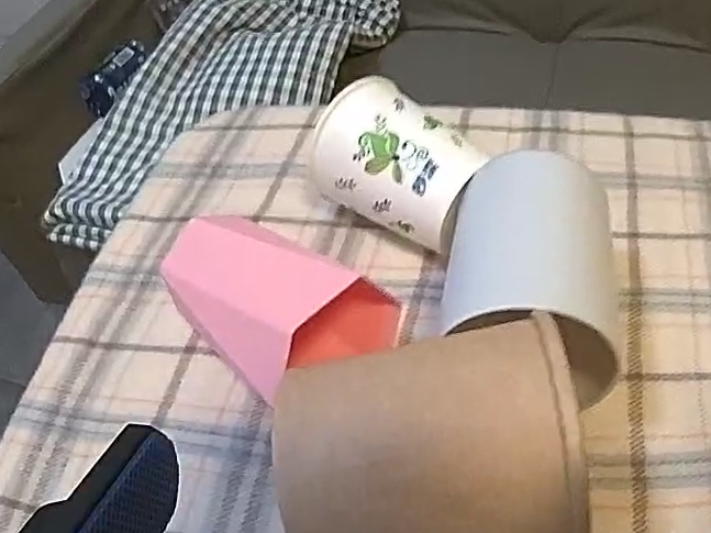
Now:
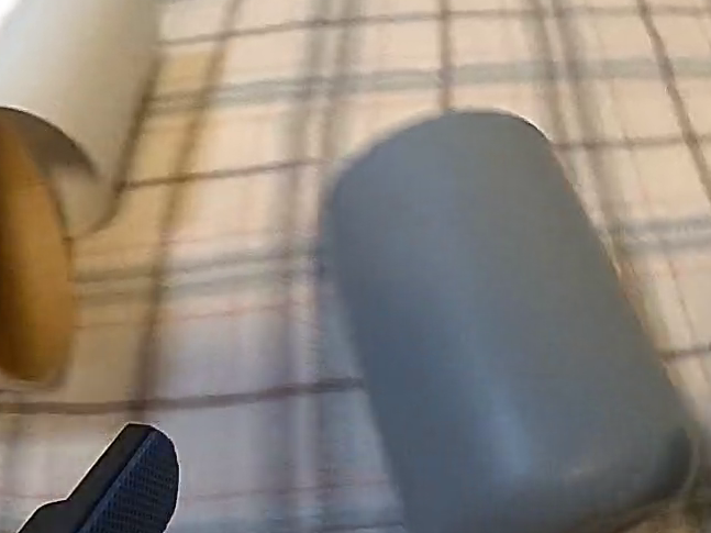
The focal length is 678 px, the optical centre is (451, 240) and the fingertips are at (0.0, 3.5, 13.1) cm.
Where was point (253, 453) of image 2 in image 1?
out of view
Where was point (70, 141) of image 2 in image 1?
[608, 346]
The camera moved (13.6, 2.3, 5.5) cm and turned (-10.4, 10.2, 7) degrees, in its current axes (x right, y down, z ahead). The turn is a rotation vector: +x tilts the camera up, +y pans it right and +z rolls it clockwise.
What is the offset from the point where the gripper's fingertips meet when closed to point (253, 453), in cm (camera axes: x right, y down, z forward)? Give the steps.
In image 1: out of view, so can't triangulate
Depth ~ 18.3 cm
Right of the camera ~ -5.7 cm
Down from the camera ~ 6.1 cm
Offset = (right, down, depth) - fingertips = (-5.7, 6.1, 18.3) - (0.0, 3.5, 13.1) = (-5.7, 2.6, 5.2) cm
Would closing now pinch that exact spot? no
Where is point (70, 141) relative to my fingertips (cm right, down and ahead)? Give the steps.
In image 1: (608, 346)
Lens distortion: too large to triangulate
Depth ~ 19.1 cm
Right of the camera ~ -12.2 cm
Down from the camera ~ -3.2 cm
Offset = (right, down, depth) - fingertips = (-12.2, -3.2, 19.1) - (0.0, 3.5, 13.1) = (-12.2, -6.7, 6.0) cm
Would closing now pinch that exact spot? no
